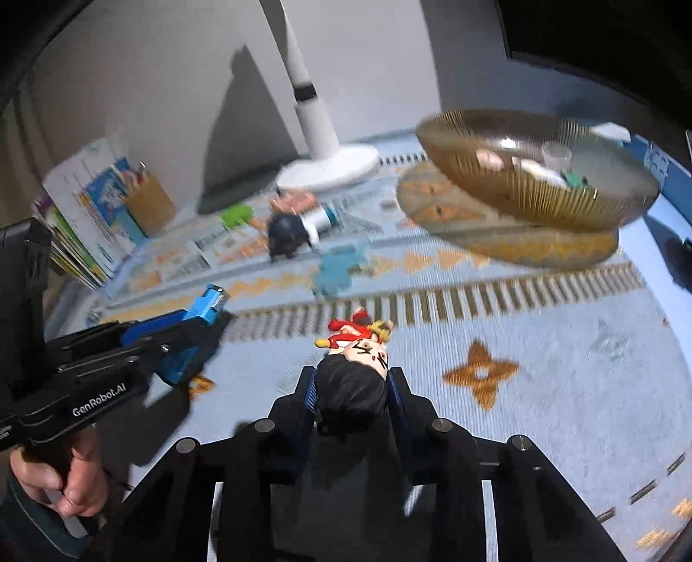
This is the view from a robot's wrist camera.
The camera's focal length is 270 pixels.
**Question:** what depth is the ribbed brown bowl at pixel 536,181 at
In cm, please. Number only.
**Answer:** 11.6

**Question:** Which is nearer to the camera, would you say: point 251,148 or the small doll at pixel 355,371?
**Answer:** small doll at pixel 355,371

**Question:** Guess how far point 558,271 is from the lens. In cm, please. Number only.
**Answer:** 15.4

**Question:** Checking: how far is point 235,149 from my camera right now (cm)? Number only.
**Answer:** 41.6

**Question:** Which is at less depth: point 287,234 or point 295,193?
**Answer:** point 287,234

**Question:** Find the distance between the ribbed brown bowl at pixel 536,181 and point 558,271. In cm, please. Number only.
**Answer:** 7.7

**Question:** I'm trying to tell which is farther from the camera, point 459,354 or point 357,423.
**Answer:** point 459,354

**Question:** How much is the distance from point 251,148 to the small doll at pixel 355,371 (cm)? Number only.
**Answer:** 48.9

